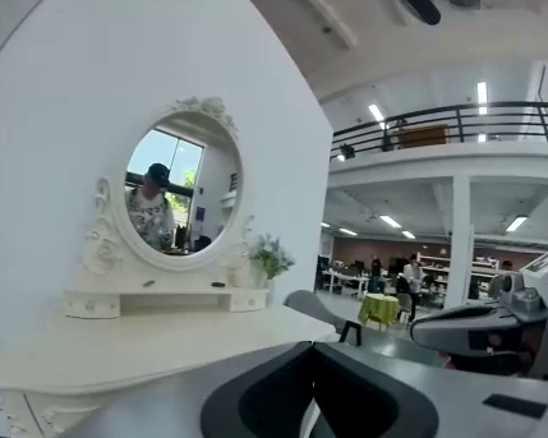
1. What depth would a depth sensor at the camera report for the white pillar @ (460, 235), in feet?
The depth is 5.4 feet.
2. What depth would a depth sensor at the camera report for the point at (367, 111), in feet?
The depth is 14.0 feet.
3. What depth would a depth sensor at the camera report for the point at (325, 151), in feet?
The depth is 4.4 feet.
